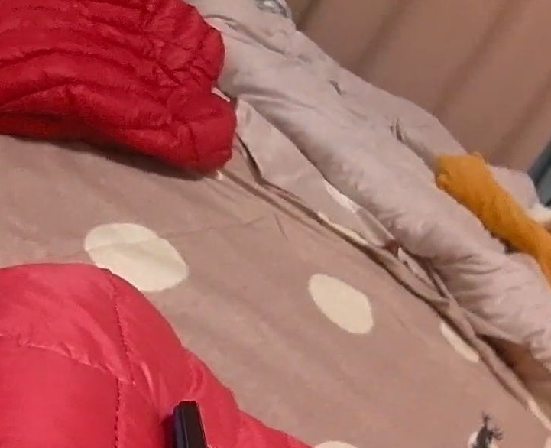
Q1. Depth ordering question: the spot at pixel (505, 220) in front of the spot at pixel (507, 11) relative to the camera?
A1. Yes

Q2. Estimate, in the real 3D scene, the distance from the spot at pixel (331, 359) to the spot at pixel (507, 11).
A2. Around 1281 mm

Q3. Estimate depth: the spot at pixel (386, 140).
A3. Around 838 mm

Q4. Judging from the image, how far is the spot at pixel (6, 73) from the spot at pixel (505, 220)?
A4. Around 700 mm

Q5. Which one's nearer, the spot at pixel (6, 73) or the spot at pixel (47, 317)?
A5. The spot at pixel (47, 317)

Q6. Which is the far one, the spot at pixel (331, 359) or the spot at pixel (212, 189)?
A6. The spot at pixel (212, 189)

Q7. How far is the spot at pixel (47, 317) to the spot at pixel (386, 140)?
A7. Around 810 mm

